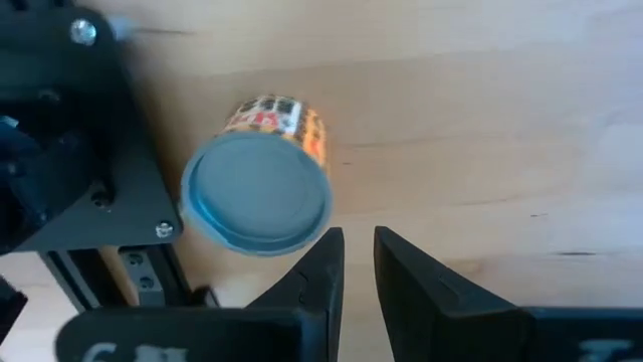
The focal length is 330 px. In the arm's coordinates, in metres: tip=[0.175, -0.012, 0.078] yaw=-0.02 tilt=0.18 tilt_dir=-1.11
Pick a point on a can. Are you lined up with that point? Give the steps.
Can: at (255, 184)
Where the gripper would land: (328, 139)
Error right in the image: about -0.037 m
Error up in the image: about 0.000 m
Image right, in the arm's axes = (cos(yaw), sin(yaw)) = (cos(-0.02), sin(-0.02)) = (1.000, -0.020)
Image up, in the arm's axes = (-sin(yaw), cos(yaw)) = (0.020, 1.000)
Move = error right * image right + error up * image up = -0.037 * (1.000, -0.020) + 0.000 * (0.020, 1.000) = (-0.037, 0.001) m
Goal = tip + move = (0.175, -0.012) + (-0.037, 0.001) = (0.138, -0.011) m
Length of the move = sqrt((-0.037)^2 + 0.001^2) = 0.037 m
Lined up (within 0.02 m)? 0.037 >= 0.02, so no
